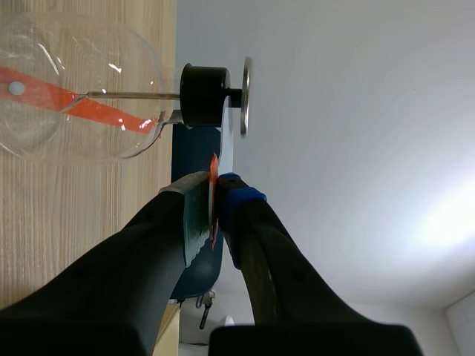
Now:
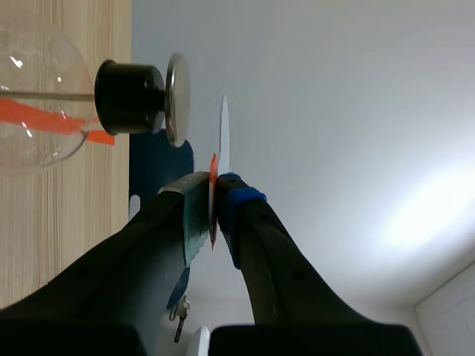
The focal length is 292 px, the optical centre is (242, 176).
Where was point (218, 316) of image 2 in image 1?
[242, 307]
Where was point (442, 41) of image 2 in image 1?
out of view
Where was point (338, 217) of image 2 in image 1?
[368, 214]
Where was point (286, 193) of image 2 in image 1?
[315, 188]
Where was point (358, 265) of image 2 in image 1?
[387, 264]
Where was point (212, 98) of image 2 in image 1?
hidden
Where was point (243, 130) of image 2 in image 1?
[274, 125]
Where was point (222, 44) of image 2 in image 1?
[256, 39]
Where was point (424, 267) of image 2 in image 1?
[458, 270]
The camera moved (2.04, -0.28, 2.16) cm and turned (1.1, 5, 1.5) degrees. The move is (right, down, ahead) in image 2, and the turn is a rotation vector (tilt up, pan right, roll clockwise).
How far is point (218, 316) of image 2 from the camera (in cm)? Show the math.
In image 1: (242, 307)
Lens distortion: small
Without the rotation = (242, 307) rotated by (-1.1, -5, -1.5) degrees = (220, 315)
Shift in x = 220 - 218 = 2 px, too small to triangulate
Estimated depth ≈ 264.0 cm
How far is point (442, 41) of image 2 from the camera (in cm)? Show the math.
In image 1: out of view, so can't triangulate
Estimated depth ≈ 101.6 cm
